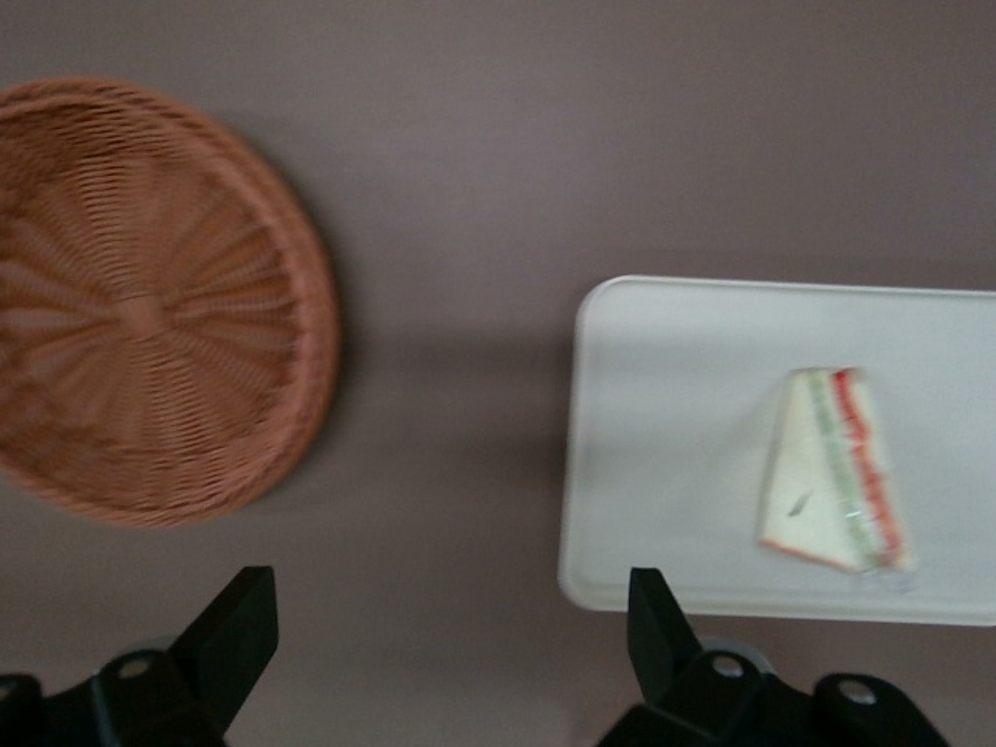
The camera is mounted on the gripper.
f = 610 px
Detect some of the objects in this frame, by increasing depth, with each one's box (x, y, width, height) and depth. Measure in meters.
1. brown wicker basket: [0, 79, 339, 447]; 0.433 m
2. white rectangular tray: [560, 275, 436, 351]; 0.449 m

